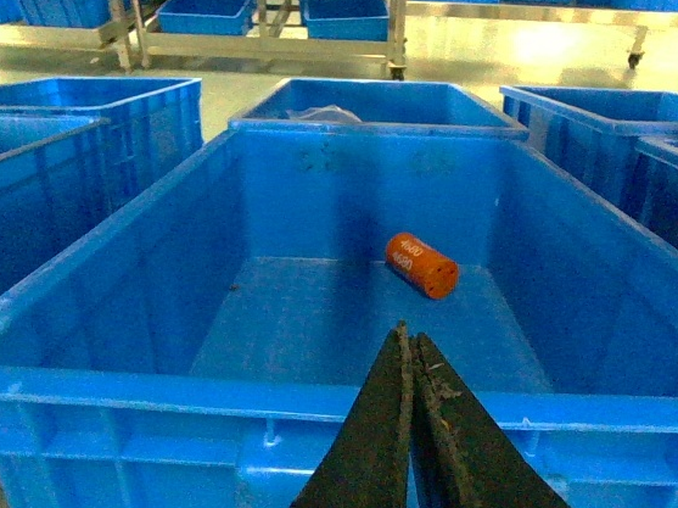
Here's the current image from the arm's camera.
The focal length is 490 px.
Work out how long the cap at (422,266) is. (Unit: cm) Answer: approx. 8.9 cm
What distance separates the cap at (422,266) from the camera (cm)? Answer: approx. 50.7 cm
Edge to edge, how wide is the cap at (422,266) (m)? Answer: approx. 0.044 m
